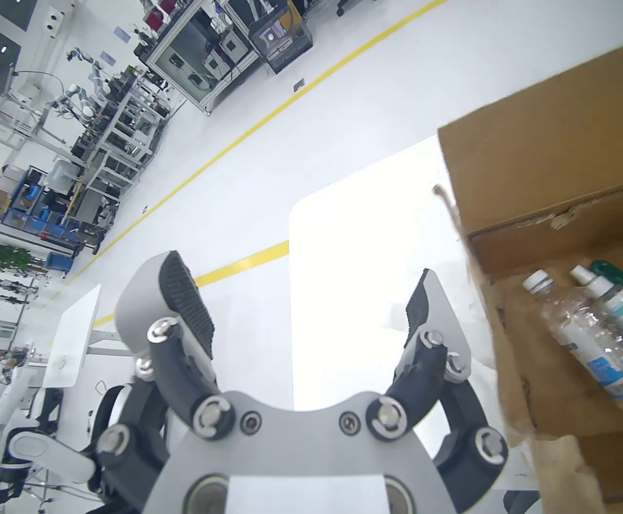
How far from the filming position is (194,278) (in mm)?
1947

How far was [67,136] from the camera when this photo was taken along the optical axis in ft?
13.63

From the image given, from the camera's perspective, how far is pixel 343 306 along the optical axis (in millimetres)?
468

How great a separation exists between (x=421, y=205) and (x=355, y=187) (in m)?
0.16

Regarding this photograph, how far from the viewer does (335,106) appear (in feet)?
5.41

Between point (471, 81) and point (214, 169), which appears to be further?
point (214, 169)

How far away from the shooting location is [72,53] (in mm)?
3255

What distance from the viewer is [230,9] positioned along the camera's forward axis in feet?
6.89

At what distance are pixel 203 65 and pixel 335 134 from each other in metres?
2.39

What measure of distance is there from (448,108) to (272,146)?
1.30 m

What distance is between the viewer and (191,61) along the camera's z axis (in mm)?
2627

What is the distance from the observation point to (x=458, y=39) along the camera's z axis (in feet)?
4.08

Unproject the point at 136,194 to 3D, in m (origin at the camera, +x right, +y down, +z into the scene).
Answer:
(-2.855, -1.101, 3.834)

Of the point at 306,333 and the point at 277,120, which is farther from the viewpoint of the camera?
the point at 277,120

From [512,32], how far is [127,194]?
212.53 inches

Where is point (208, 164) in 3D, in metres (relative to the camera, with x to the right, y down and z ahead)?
(-1.057, -1.053, 2.541)

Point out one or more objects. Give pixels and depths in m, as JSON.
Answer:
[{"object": "racks", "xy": [112, 127], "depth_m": 3.715}]

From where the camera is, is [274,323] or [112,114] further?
[112,114]
